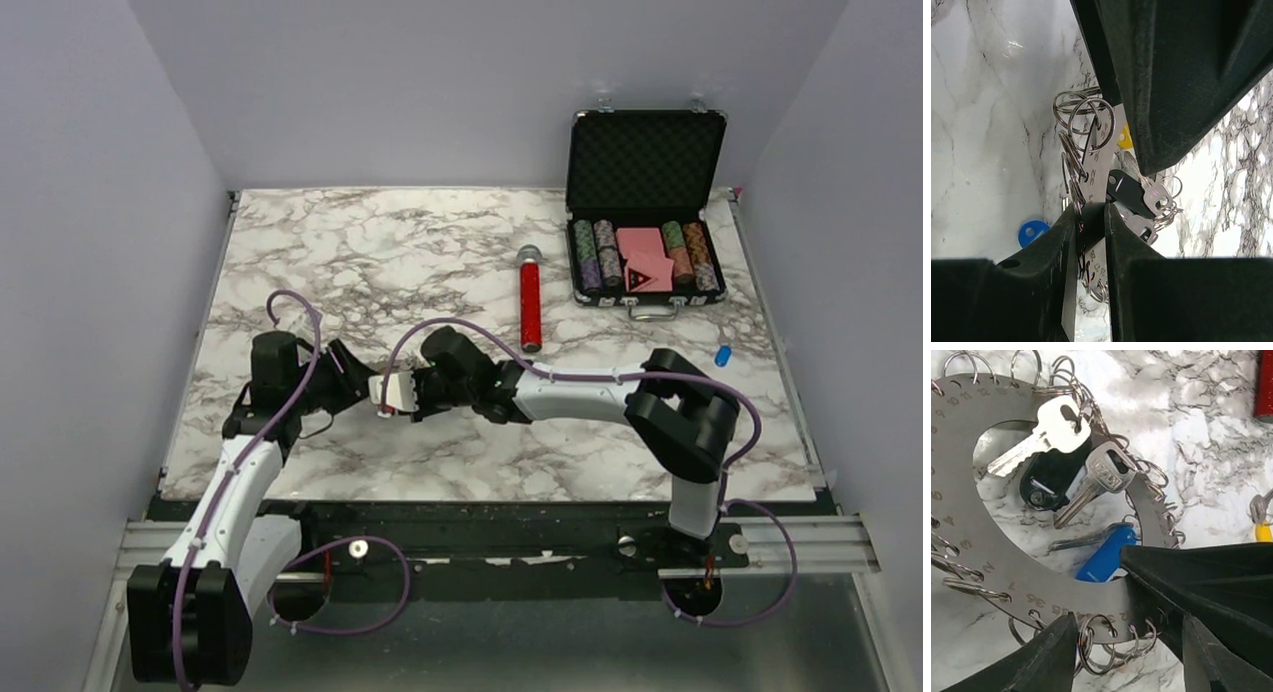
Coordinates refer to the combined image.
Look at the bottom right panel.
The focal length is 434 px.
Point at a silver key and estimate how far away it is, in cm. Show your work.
Position in the image: (1042, 426)
Edges: (988, 469), (1078, 415)
Size in pixels = √((1078 − 988)² + (469 − 415)²) = 105 px
True size ≈ 5.1 cm
Distance from the camera = focal length × true size / size in pixels = 434 × 5.1 / 105 = 21.1 cm
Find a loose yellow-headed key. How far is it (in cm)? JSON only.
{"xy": [1264, 528], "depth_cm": 41.5}
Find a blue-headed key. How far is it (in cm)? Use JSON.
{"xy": [1109, 552], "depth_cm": 25.2}
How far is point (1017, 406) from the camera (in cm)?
20.1
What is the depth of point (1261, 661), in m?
0.160
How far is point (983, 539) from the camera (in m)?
0.152
